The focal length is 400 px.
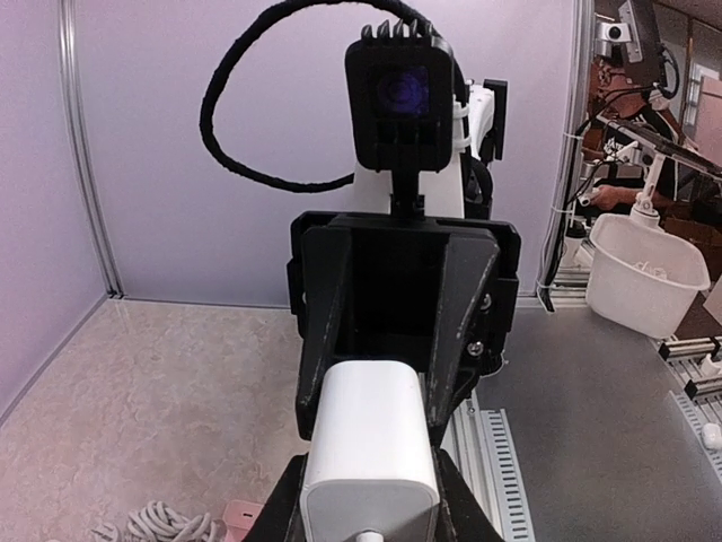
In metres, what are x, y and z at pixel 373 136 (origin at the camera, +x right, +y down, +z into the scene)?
(0.004, -0.049, 0.138)

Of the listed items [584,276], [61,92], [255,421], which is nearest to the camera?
[255,421]

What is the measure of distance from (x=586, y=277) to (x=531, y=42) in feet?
1.957

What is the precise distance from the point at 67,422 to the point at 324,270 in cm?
63.4

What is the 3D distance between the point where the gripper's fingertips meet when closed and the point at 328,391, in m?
0.023

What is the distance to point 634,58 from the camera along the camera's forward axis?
53.3 cm

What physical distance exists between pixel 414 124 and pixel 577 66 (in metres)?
0.673

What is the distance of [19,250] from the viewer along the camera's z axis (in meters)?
0.562

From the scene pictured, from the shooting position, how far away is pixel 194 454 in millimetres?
482

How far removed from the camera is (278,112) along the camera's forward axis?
26.88 inches

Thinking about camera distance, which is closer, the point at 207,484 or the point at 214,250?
the point at 207,484

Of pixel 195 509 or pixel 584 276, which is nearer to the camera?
pixel 195 509

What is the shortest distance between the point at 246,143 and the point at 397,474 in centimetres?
73.9

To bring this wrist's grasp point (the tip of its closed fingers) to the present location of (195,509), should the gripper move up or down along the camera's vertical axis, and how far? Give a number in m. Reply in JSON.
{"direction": "down", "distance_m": 0.245}

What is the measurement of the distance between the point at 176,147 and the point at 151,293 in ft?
1.247

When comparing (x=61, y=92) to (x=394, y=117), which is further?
(x=61, y=92)

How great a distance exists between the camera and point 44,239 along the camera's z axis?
631 mm

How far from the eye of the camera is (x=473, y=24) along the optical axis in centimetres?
58.6

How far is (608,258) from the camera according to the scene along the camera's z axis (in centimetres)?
68.5

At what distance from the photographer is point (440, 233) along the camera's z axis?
0.151 meters

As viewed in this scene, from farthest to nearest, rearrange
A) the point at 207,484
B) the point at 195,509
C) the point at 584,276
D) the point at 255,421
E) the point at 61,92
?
the point at 584,276 → the point at 61,92 → the point at 255,421 → the point at 207,484 → the point at 195,509

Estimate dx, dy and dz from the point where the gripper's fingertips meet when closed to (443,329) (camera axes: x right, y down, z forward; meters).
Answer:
(0.022, -0.034, 0.019)

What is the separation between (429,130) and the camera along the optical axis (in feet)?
0.433

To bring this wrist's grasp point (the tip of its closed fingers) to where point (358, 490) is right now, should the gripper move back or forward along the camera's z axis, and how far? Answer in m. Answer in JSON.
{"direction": "back", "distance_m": 0.025}

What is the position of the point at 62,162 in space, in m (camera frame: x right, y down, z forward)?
(-0.645, -0.236, 0.667)

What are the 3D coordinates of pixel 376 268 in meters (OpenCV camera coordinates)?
(0.006, -0.001, 0.163)

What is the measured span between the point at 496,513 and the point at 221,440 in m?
0.382
